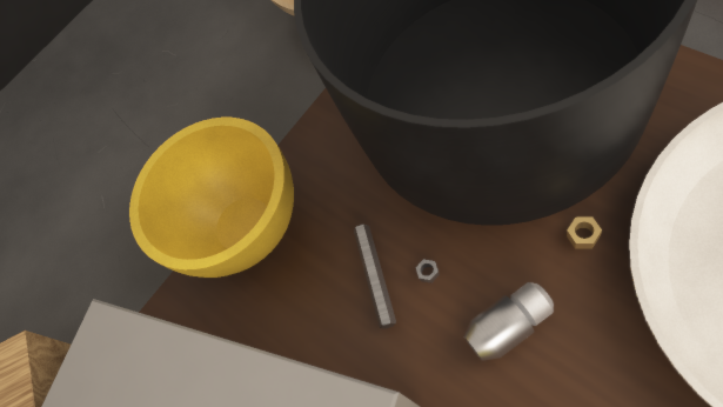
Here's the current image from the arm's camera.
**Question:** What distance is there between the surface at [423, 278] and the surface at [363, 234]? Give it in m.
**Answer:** around 0.04 m

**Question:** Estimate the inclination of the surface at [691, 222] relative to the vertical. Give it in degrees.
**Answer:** around 90 degrees

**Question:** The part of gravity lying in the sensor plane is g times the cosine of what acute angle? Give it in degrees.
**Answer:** around 59 degrees

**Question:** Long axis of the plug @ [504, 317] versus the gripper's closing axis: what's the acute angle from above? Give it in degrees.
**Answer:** around 34 degrees

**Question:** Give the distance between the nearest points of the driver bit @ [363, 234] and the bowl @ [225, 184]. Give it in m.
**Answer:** around 0.03 m

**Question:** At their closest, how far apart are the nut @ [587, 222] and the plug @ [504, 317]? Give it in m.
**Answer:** around 0.03 m

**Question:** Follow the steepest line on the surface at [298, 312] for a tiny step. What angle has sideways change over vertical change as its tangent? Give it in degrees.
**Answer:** around 90 degrees

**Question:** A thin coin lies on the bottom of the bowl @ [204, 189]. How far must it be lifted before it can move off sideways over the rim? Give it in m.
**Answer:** around 0.04 m

